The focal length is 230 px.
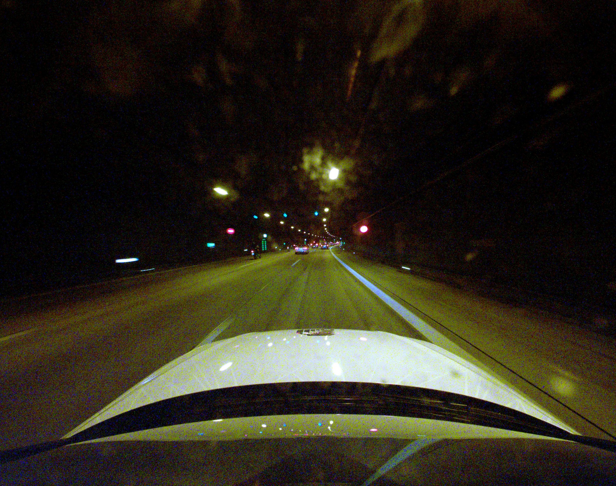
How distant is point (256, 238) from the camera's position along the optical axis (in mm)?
38118

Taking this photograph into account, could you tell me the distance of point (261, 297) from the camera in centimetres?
640

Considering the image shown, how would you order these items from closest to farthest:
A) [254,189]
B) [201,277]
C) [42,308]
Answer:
[42,308] < [201,277] < [254,189]

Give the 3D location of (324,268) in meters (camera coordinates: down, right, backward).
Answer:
(1.58, 0.74, -13.76)

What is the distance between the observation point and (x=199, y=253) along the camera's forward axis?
66.9ft

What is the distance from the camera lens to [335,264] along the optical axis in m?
16.2

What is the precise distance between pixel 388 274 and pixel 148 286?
32.6ft

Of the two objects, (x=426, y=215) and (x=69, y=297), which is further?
(x=426, y=215)

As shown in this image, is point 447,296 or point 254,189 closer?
point 447,296

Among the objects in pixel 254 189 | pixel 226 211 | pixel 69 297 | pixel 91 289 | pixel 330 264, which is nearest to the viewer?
pixel 69 297

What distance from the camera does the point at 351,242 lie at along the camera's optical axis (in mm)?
41845

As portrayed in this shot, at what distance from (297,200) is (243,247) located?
13712 mm

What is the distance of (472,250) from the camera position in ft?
27.1

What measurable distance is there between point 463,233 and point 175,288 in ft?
34.7

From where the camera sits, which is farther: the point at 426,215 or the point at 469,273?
the point at 426,215

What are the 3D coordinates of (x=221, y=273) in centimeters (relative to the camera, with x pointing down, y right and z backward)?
(162, -474, -1208)

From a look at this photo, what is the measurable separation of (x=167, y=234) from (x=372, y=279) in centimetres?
1450

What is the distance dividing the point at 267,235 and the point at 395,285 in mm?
39443

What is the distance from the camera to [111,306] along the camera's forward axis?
565 centimetres

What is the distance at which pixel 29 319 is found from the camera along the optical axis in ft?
15.5

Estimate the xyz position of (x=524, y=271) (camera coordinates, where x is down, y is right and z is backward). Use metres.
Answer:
(0.80, 5.70, -6.19)

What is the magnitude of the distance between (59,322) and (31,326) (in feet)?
1.20

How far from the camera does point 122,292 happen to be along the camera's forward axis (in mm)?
7366
